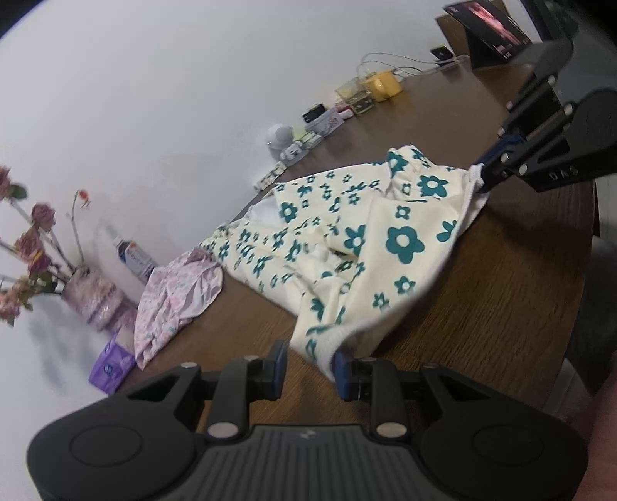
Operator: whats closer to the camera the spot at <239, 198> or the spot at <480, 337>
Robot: spot at <480, 337>
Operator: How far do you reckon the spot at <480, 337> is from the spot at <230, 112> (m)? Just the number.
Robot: 0.851
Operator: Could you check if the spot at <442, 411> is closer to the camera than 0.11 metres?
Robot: yes
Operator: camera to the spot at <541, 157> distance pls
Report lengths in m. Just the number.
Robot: 0.112
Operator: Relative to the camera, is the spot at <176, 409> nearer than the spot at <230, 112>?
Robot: yes
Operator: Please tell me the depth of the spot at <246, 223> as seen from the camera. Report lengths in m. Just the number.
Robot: 0.496
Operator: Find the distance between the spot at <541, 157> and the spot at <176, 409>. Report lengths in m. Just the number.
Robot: 0.201
